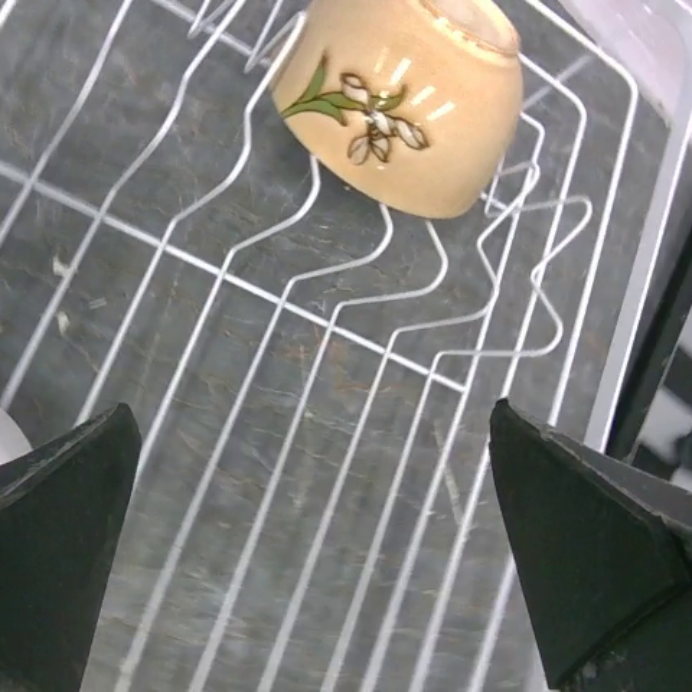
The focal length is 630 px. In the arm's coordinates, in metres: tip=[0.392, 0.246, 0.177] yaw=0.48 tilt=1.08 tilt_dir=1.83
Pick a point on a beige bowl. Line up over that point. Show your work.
Beige bowl: at (395, 92)
Where the gripper would land: (188, 431)
Offset right in the image ≈ 0.054 m
Offset up in the image ≈ 0.125 m
Image right, in the arm's axes = (cos(yaw), sin(yaw)) = (cos(0.48), sin(0.48)) = (0.887, 0.462)
Image up, in the arm's axes = (-sin(yaw), cos(yaw)) = (-0.462, 0.887)
Move = offset right × image right + offset up × image up = 0.054 × (0.887, 0.462) + 0.125 × (-0.462, 0.887) = (-0.010, 0.136) m
Goal = tip + move = (0.392, 0.246) + (-0.010, 0.136) = (0.382, 0.382) m
Length of the move = √((-0.010)² + 0.136²) = 0.136 m
Lined up already (within 0.02 m)? 0.136 ≥ 0.02, so no
